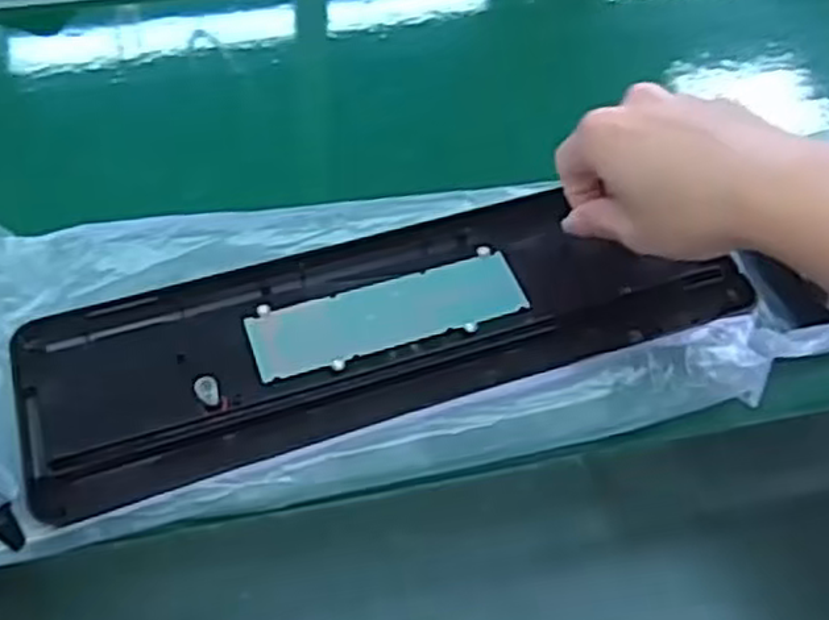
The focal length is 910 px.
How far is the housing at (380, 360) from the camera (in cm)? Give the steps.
Edges: (21, 485), (739, 266)
True size ≈ 37.7 cm
Size in the image = √((739 - 21)² + (485 - 266)²) = 751 px
Distance from the camera = focal length · true size / size in the image = 910 · 37.7 / 751 = 45.7 cm
